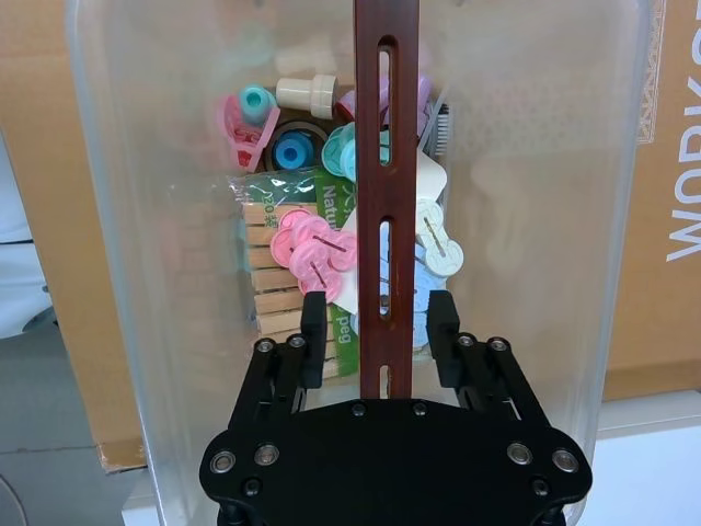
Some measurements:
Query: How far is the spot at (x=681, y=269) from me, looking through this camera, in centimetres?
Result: It's 35 centimetres away.
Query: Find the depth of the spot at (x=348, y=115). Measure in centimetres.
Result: About 28 centimetres from the camera.
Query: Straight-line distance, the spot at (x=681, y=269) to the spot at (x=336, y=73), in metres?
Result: 0.32 metres or so.
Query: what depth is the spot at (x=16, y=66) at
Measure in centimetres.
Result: Estimated at 27 centimetres.
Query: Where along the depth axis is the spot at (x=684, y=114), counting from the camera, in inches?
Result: I'd estimate 12 inches.
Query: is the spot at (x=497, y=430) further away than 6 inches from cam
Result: no
